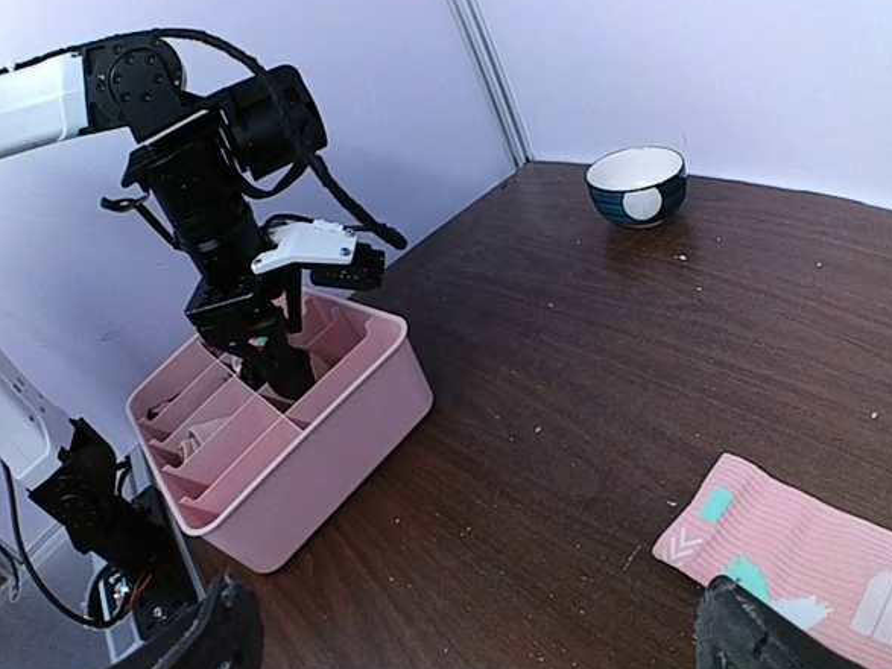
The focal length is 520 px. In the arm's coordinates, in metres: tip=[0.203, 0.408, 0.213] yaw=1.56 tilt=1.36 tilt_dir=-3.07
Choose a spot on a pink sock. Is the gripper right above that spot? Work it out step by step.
Pink sock: at (863, 587)
Where the gripper would land: below the image
Gap right in the image ≈ 0.150 m
Gap up in the image ≈ 0.037 m
Image right, in the arm's axes = (cos(yaw), sin(yaw)) = (cos(1.56), sin(1.56)) = (0.011, 1.000)
Image up, in the arm's axes = (-sin(yaw), cos(yaw)) = (-1.000, 0.011)
Move = gap right × image right + gap up × image up = 0.150 × (0.011, 1.000) + 0.037 × (-1.000, 0.011) = (-0.035, 0.150) m
Target = tip + move = (0.203, 0.408) + (-0.035, 0.150) = (0.168, 0.558) m
Distance to move = √((-0.035)² + 0.150²) = 0.154 m
Lined up (within 0.02 m)? 0.154 ≥ 0.02, so no
